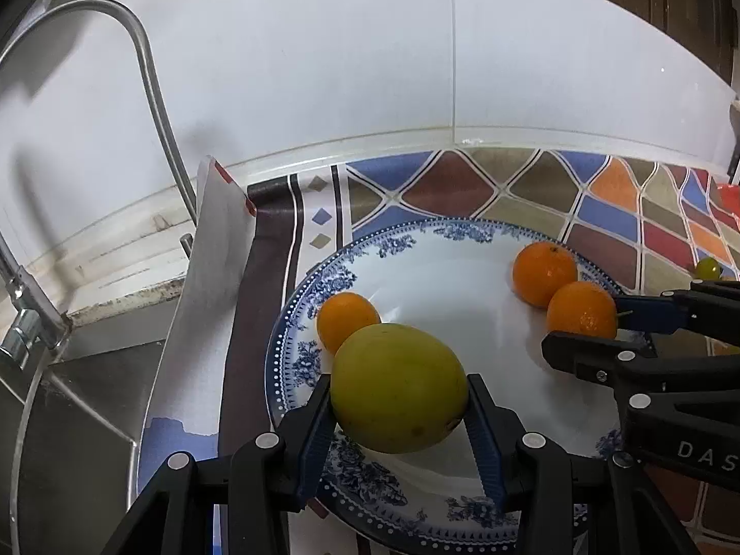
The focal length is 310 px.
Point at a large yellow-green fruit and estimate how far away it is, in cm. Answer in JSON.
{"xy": [398, 393], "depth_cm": 8.9}
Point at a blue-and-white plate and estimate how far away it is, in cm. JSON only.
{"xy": [433, 275], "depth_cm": 19.9}
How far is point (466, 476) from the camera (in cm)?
11.3
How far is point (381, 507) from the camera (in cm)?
10.1
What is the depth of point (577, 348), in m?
0.12
